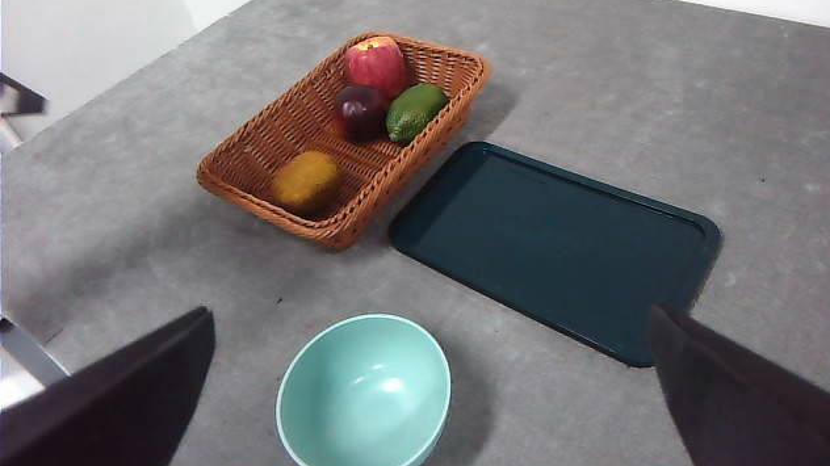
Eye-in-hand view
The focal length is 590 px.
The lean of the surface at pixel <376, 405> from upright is 86 deg.
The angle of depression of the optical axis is 49 deg.
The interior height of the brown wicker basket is 5 centimetres.
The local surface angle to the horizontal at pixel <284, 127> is 70 deg.
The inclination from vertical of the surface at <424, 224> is 90 deg.
